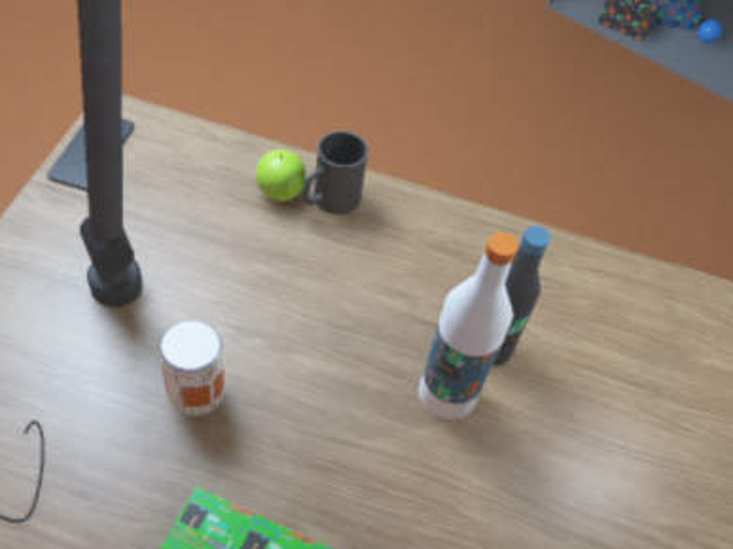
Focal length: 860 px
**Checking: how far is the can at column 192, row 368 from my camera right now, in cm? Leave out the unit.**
97

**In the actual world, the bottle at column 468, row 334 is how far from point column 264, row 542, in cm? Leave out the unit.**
32

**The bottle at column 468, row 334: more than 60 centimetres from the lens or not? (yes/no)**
Yes.

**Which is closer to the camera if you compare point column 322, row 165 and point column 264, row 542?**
point column 264, row 542

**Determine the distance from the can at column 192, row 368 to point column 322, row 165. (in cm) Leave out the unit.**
39

